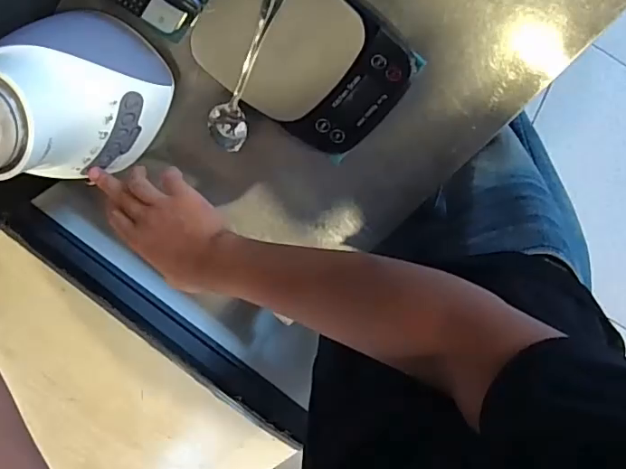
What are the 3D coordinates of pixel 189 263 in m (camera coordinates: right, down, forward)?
(-0.112, 0.026, 0.498)

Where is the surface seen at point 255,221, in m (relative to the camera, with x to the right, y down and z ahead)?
(-0.066, -0.015, 0.645)

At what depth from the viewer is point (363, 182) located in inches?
23.34

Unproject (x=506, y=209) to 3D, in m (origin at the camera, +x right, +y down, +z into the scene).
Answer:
(0.197, -0.032, 0.544)

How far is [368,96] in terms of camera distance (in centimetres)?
53.9

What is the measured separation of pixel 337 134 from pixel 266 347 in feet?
1.092

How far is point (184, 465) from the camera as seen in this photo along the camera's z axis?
76.2cm

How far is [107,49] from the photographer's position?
0.515 meters

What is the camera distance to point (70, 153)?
1.718 ft

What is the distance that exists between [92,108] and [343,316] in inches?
12.37

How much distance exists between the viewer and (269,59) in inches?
20.47

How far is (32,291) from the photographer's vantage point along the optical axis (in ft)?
2.166

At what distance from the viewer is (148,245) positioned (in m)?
0.510

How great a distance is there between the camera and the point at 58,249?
0.659 m
